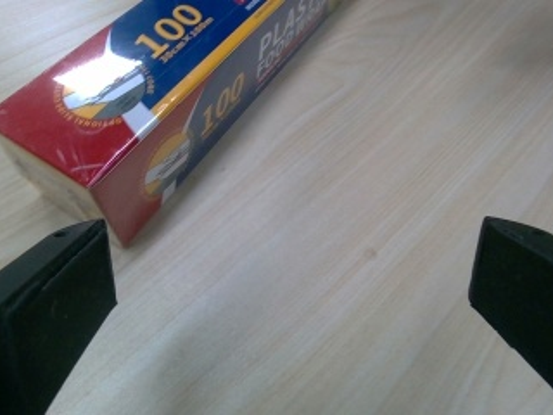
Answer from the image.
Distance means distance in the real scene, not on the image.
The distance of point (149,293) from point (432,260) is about 135 mm.
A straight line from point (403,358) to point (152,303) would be 110 mm long.
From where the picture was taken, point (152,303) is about 156 mm away.
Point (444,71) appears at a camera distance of 257 mm.
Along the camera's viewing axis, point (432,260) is 189 mm out.
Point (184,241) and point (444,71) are 206 mm apart.
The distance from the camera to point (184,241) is 171 mm.
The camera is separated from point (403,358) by 164 mm.
